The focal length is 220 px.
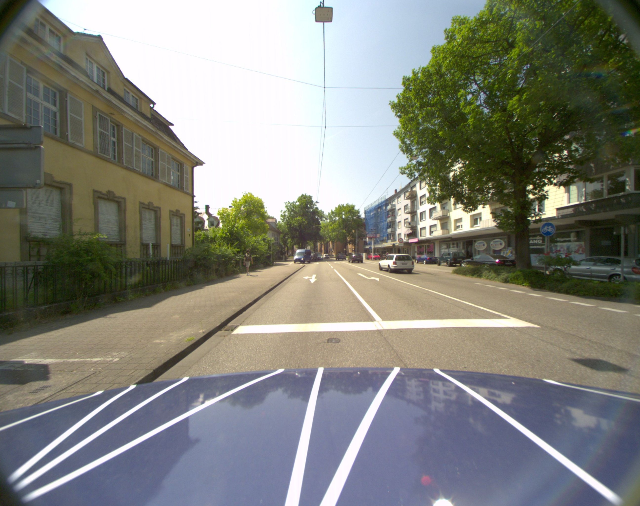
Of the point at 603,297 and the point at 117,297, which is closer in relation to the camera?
the point at 117,297

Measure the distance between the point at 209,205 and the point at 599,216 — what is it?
56337 millimetres

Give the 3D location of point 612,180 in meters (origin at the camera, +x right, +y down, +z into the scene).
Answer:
(18.42, -4.76, 14.23)

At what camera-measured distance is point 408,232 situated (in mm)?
42628

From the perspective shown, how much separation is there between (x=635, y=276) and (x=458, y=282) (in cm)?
659

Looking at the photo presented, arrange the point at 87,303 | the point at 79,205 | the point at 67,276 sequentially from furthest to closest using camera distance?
the point at 79,205 > the point at 87,303 > the point at 67,276

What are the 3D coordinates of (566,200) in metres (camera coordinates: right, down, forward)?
(16.14, -3.60, 14.82)

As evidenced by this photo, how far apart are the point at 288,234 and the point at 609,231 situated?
185 feet

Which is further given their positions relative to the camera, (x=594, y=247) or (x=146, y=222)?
(x=594, y=247)

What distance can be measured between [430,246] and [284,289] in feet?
128

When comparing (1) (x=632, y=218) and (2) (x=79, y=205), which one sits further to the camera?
(1) (x=632, y=218)

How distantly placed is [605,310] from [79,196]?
64.2 ft

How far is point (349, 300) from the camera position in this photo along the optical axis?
836 cm

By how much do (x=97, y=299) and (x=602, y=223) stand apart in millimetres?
24808

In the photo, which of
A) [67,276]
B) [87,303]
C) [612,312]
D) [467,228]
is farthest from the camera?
[467,228]

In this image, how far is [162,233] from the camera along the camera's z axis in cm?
1418

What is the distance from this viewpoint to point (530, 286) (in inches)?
386

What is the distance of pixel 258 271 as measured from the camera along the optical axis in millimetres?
20449

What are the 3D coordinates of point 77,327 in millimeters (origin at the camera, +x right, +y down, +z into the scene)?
(-5567, 1643, 5137)

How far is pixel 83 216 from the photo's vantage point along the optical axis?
9.59m

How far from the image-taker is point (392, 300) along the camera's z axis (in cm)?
815

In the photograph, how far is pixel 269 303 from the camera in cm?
793

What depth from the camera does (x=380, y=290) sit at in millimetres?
10535
